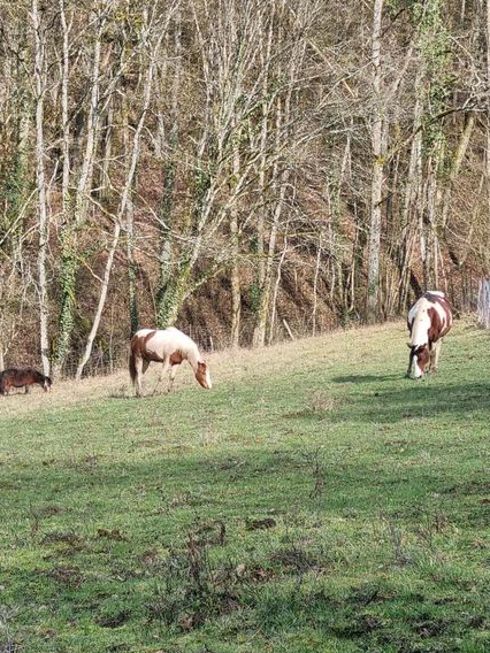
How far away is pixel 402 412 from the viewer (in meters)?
17.9

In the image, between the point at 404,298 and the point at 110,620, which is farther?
the point at 404,298

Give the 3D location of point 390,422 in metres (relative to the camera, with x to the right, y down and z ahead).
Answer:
(2.15, 1.42, 16.74)

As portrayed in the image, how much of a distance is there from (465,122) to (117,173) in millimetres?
15513

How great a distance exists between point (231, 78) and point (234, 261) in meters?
5.89

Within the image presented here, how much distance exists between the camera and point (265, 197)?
126 feet

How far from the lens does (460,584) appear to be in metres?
8.24

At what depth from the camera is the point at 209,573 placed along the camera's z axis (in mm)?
8741

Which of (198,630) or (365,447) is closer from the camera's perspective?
(198,630)

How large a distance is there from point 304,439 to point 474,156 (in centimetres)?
3353

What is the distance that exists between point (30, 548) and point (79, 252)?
2636 centimetres

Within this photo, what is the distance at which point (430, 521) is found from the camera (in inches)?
395

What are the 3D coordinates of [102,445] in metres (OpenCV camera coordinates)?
(-2.16, 1.81, 17.10)

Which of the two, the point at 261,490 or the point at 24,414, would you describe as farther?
the point at 24,414

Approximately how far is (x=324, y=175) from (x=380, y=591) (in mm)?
36366

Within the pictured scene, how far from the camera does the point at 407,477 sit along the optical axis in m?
12.2

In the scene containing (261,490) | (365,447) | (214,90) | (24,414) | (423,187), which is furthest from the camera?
(423,187)

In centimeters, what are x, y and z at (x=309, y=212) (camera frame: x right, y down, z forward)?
(239, -420, 4211)

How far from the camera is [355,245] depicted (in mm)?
46345

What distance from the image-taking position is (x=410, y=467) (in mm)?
12806

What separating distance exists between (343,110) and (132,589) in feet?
107

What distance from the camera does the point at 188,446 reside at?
636 inches

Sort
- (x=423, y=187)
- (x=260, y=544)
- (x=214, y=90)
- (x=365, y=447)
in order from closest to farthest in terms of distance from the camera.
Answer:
(x=260, y=544)
(x=365, y=447)
(x=214, y=90)
(x=423, y=187)
